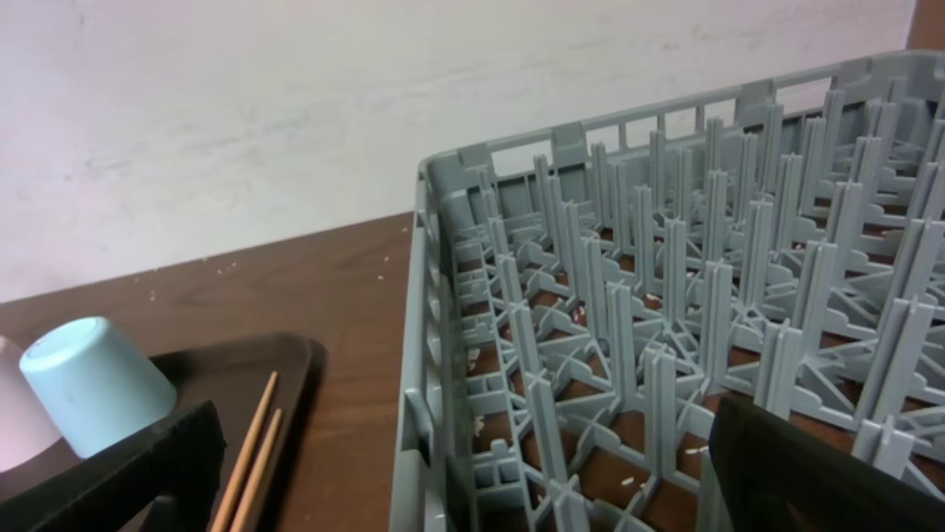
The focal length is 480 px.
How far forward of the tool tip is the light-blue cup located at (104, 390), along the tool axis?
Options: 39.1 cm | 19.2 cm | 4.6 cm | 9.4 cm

19.2 cm

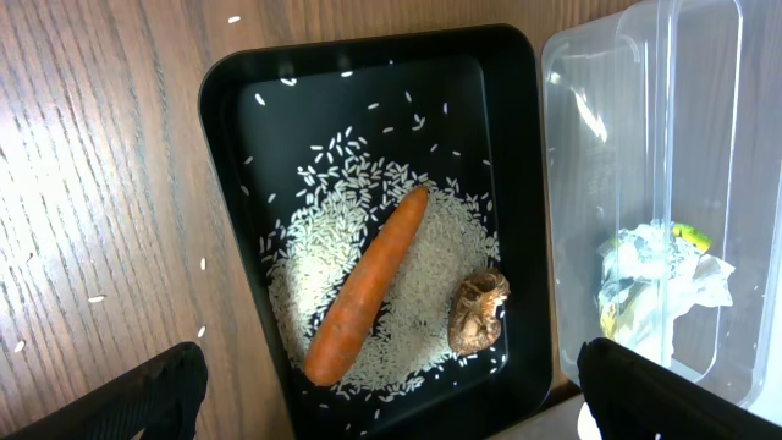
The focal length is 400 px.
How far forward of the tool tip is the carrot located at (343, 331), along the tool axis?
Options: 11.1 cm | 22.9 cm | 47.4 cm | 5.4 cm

11.1 cm

